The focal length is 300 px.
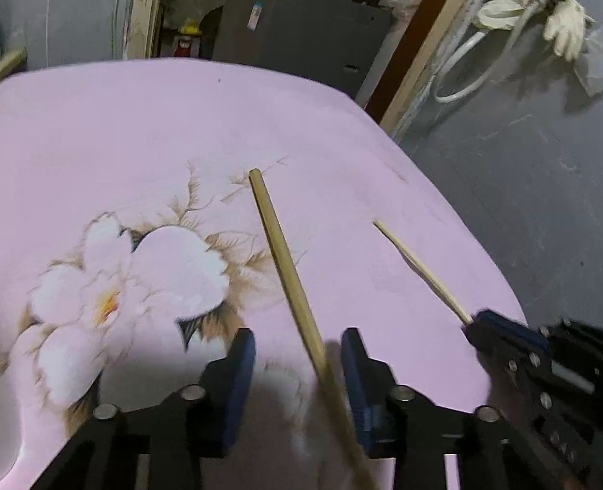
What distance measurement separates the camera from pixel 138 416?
64mm

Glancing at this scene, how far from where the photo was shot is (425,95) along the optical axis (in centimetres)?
72.5

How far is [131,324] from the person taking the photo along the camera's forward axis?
107 mm

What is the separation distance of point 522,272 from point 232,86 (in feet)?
2.58

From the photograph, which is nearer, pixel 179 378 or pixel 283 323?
pixel 179 378

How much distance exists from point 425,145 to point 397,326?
870mm

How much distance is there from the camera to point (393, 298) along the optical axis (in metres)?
0.17

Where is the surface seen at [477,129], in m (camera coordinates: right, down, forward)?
(0.496, -0.334, 0.689)

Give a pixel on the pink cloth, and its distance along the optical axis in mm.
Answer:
(100, 129), 171 mm

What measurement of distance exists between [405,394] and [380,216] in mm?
150

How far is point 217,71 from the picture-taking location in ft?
0.90

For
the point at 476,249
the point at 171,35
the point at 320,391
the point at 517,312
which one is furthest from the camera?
the point at 171,35

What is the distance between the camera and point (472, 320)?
6.27 inches

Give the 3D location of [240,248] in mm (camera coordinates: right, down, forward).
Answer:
(-32, 2, 153)

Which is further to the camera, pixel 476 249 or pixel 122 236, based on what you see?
pixel 476 249

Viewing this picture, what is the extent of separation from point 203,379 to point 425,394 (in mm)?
115

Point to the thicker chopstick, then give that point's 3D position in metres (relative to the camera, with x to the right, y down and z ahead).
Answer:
(289, 274), at (-0.006, 0.015, 0.150)

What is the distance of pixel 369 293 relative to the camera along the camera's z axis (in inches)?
6.41

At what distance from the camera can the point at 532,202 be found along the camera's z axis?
0.58 m
